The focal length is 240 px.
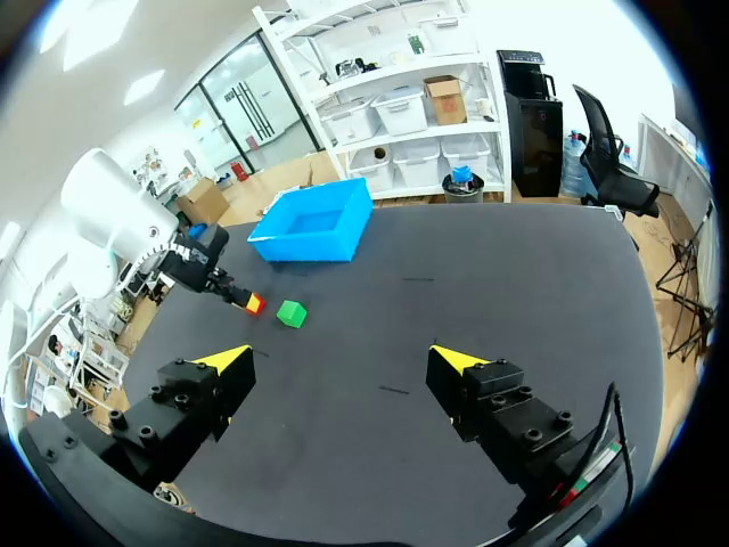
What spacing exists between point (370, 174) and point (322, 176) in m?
1.13

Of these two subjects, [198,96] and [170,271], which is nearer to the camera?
[170,271]

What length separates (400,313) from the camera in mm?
314

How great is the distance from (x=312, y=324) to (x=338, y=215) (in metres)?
0.26

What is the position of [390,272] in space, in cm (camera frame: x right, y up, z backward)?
(6.0, -1.1, -36.9)

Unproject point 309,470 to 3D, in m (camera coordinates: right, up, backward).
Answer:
(-0.049, -0.241, -0.205)

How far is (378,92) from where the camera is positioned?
1395 mm

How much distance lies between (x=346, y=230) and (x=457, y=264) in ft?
0.61

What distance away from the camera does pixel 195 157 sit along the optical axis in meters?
3.86

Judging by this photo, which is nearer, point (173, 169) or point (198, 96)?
point (198, 96)

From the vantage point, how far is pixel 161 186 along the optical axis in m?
3.43

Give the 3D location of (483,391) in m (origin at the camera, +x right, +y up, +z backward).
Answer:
(0.043, -0.041, -0.062)

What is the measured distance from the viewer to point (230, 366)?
3.28 inches

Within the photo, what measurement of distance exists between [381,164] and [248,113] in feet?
10.20

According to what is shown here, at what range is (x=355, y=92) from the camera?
58.83 inches

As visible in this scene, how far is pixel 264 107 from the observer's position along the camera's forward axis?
9.779ft

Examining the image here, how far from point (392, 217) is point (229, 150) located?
4.56 meters

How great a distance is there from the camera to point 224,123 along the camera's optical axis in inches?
128.95

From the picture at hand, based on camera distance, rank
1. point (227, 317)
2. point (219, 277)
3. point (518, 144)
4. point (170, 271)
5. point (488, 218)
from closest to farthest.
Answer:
point (170, 271)
point (219, 277)
point (488, 218)
point (227, 317)
point (518, 144)

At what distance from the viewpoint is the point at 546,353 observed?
19.2cm

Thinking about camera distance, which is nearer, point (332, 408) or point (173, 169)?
point (332, 408)

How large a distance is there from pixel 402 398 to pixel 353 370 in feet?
0.24

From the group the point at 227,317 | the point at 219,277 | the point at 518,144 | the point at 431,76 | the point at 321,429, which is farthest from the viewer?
the point at 431,76
